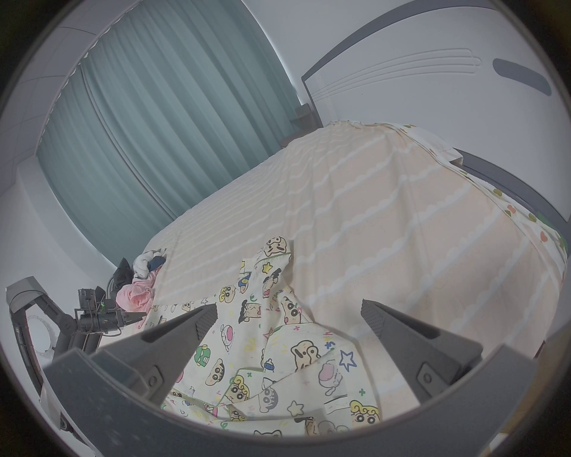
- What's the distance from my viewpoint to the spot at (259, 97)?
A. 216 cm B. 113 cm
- B
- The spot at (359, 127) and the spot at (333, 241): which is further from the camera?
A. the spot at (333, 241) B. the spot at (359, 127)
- B
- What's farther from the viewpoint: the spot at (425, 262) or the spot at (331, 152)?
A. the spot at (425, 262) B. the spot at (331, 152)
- B
